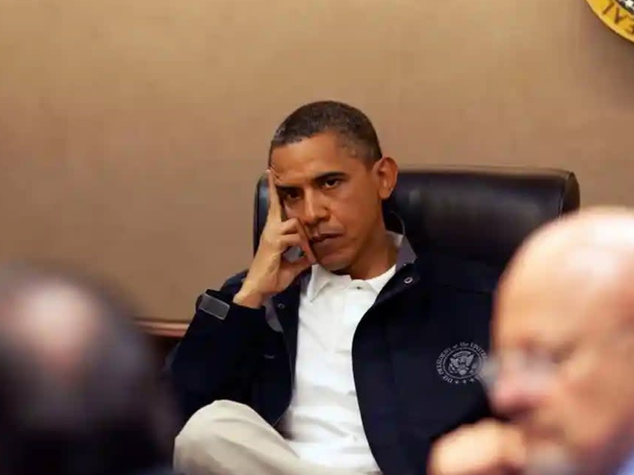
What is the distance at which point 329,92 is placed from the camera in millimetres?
8035

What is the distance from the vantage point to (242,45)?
8201 mm

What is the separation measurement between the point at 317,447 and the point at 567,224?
12.2 feet

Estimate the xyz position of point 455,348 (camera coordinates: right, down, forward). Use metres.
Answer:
(0.30, 0.24, 6.27)

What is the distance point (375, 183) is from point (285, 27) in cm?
163

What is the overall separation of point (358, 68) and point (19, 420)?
6.10 meters

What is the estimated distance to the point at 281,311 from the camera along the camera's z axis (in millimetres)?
6583

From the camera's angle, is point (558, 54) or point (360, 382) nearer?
point (360, 382)

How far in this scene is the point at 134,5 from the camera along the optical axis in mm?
8376

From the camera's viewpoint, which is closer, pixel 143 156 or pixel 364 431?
pixel 364 431

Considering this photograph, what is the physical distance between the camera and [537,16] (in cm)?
767

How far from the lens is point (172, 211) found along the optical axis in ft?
27.6

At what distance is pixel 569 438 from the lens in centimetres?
250

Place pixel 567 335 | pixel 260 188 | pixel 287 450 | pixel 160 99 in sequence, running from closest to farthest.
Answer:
pixel 567 335, pixel 287 450, pixel 260 188, pixel 160 99

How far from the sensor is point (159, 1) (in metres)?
8.33

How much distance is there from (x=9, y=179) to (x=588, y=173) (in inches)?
76.8

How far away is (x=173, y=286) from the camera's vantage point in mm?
8424

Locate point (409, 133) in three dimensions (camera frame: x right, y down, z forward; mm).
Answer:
(255, -287, 7928)

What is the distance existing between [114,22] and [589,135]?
1568 millimetres

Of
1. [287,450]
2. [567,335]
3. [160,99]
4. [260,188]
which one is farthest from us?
[160,99]

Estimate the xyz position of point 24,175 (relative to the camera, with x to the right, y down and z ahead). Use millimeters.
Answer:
(-879, -186, 8677)

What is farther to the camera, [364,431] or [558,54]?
[558,54]

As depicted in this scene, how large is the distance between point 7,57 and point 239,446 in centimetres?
330
